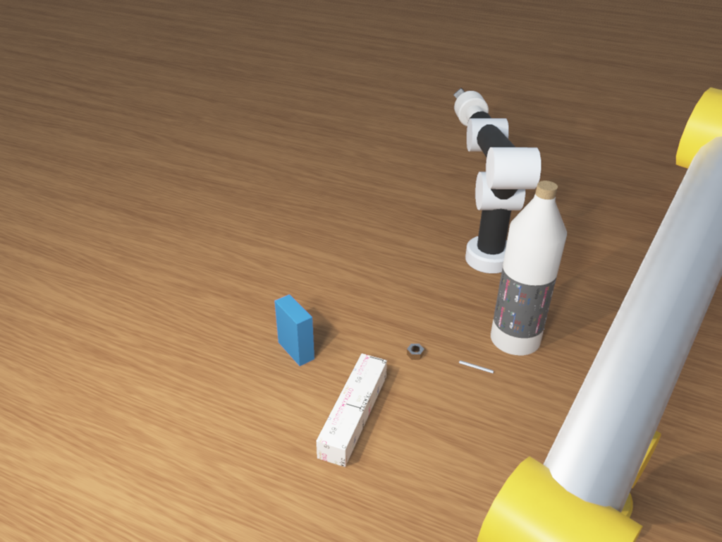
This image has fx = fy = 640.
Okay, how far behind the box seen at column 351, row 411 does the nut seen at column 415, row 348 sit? 0.16 m
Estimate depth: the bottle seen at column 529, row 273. 1.01 m
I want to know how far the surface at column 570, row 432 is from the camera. 0.46 m
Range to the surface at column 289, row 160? 1.69 m
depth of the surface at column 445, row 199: 1.54 m
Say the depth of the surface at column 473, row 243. 1.33 m
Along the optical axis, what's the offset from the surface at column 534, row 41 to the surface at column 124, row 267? -1.19 m
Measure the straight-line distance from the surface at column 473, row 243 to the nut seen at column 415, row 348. 0.32 m
